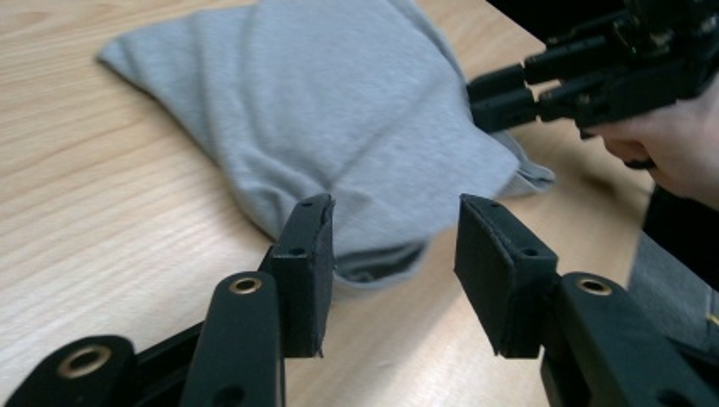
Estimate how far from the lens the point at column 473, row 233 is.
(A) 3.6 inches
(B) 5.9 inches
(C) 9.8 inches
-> A
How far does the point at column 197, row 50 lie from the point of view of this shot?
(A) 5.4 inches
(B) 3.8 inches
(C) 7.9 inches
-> C
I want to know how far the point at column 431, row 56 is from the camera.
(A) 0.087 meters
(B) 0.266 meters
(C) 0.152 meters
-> B
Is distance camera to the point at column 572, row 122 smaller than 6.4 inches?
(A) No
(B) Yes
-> A
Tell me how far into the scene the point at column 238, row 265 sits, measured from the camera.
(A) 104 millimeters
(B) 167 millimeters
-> B
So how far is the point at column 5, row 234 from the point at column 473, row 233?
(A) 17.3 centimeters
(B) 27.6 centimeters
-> A
